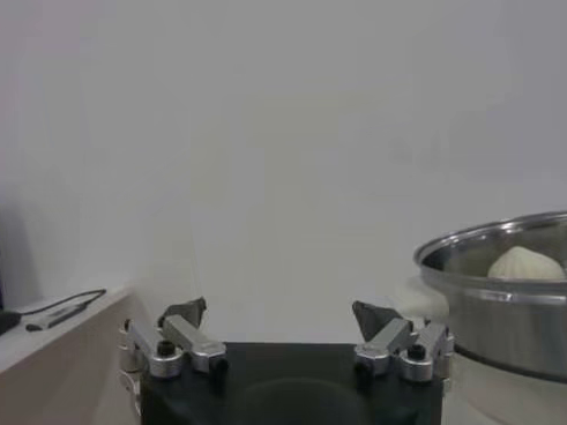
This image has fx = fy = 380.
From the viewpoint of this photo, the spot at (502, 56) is 64.1 centimeters away.
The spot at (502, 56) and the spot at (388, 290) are 43.7 centimeters apart.
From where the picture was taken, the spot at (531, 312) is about 28.1 centimeters away.
